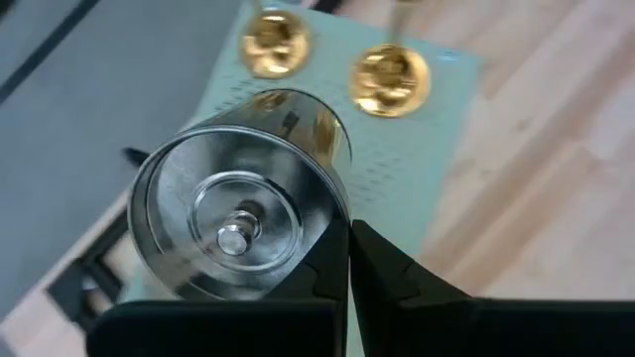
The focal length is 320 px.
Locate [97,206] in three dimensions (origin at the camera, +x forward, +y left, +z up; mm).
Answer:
(1242, 867, -102)

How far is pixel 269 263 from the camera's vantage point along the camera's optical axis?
12.2cm

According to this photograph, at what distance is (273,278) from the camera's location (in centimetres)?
12.5

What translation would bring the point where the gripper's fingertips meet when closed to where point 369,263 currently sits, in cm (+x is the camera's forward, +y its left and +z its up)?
(-3.4, -0.2, 0.0)

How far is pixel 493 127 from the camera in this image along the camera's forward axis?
44.4cm

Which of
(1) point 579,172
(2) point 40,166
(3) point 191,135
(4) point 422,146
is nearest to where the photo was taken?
(3) point 191,135

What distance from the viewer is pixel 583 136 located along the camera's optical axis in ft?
1.411

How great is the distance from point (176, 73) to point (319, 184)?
1.436 meters

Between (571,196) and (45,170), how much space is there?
169.6 cm

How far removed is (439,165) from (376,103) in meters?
0.080

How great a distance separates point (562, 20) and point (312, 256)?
585 mm

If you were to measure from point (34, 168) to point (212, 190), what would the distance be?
164.1 centimetres

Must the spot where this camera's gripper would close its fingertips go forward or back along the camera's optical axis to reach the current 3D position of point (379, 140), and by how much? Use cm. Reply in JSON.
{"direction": "forward", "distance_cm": 18.7}

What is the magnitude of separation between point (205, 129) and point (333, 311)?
0.085m

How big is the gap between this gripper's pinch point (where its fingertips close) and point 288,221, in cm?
2.3

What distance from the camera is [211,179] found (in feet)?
0.374

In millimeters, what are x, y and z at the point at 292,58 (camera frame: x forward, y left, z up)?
(313, 27, 120)

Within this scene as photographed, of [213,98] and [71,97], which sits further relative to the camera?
[71,97]

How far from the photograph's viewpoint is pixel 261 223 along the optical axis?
0.117 meters

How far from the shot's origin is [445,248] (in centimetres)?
41.6

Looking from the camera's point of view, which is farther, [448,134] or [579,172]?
[579,172]

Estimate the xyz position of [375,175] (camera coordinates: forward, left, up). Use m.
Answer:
(0.290, -0.050, 0.005)

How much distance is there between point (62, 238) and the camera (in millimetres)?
1227

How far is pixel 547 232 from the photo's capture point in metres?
0.409

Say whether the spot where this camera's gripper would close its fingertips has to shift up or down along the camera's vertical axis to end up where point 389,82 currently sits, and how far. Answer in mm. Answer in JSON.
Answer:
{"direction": "up", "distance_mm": 111}

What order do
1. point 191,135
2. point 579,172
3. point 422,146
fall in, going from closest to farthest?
point 191,135, point 422,146, point 579,172

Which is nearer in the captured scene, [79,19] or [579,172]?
[579,172]
